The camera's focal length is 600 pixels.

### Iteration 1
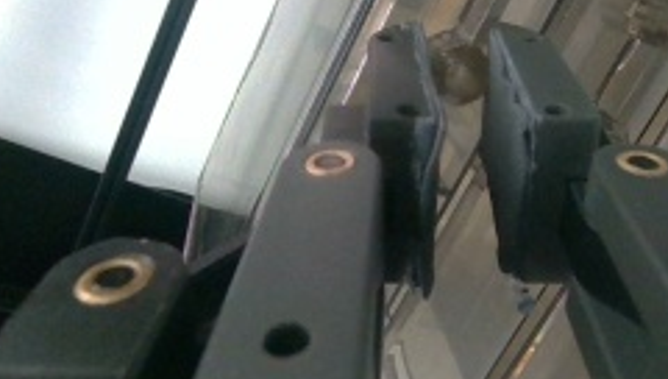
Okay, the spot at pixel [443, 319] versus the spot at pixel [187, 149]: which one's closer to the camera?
The spot at pixel [443, 319], by the look of it.
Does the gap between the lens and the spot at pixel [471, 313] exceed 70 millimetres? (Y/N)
Y

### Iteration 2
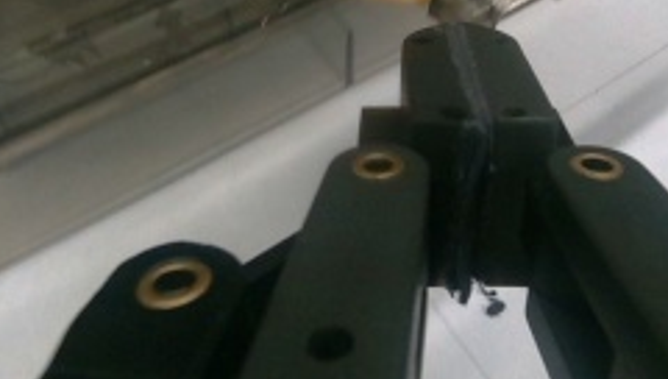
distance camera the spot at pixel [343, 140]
The camera is 195 millimetres from the spot at pixel [343, 140].
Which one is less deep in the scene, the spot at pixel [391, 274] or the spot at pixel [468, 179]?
I'd say the spot at pixel [391, 274].
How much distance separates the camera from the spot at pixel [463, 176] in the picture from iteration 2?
It's about 87 millimetres away.
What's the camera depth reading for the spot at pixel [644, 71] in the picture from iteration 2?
201 millimetres from the camera.
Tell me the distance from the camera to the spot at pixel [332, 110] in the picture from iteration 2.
Roughly 201 millimetres.
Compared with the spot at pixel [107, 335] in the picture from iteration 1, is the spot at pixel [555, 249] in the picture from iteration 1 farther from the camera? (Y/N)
Y
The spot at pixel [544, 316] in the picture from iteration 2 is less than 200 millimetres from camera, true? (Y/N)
Y
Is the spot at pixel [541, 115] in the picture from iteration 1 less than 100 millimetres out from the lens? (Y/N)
Y
